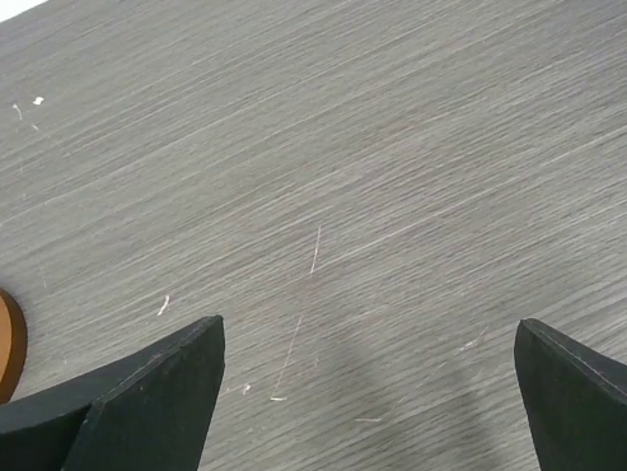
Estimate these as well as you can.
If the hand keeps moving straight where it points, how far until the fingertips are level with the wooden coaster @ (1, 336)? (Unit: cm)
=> 6.9
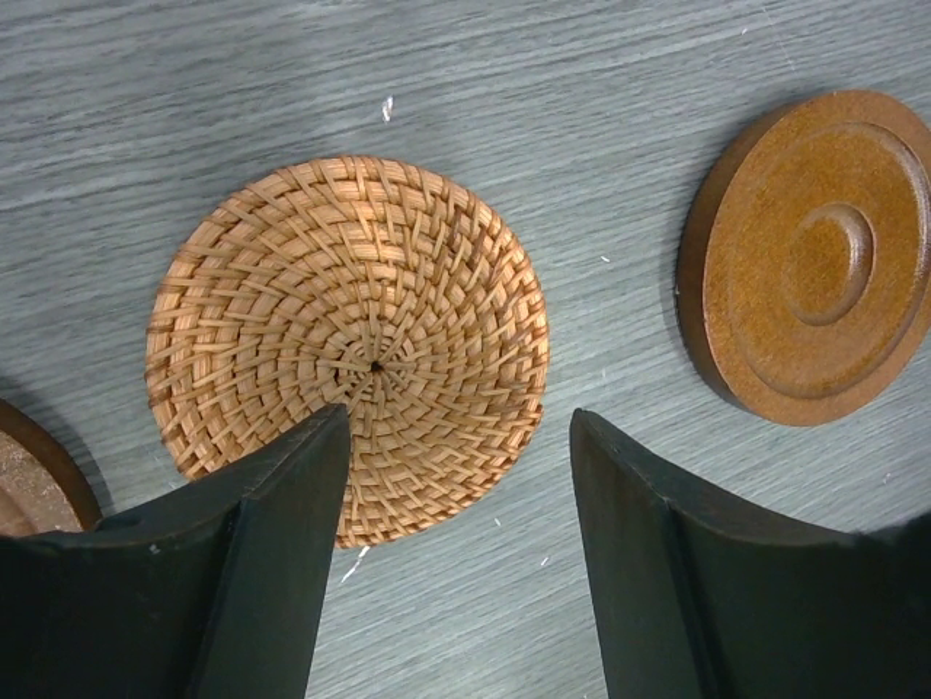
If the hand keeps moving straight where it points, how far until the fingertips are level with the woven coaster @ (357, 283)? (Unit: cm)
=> 2.4
